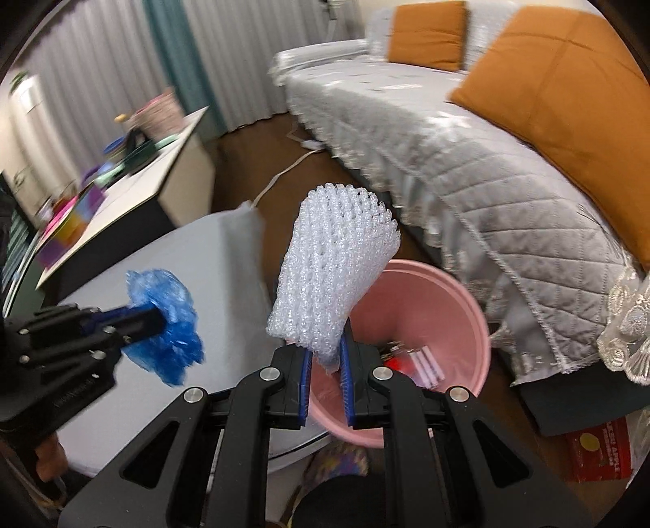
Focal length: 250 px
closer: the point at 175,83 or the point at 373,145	The point at 373,145
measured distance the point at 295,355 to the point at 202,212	71.6 cm
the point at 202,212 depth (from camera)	67.8 cm
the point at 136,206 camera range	39.3 cm
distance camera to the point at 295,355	8.9 cm
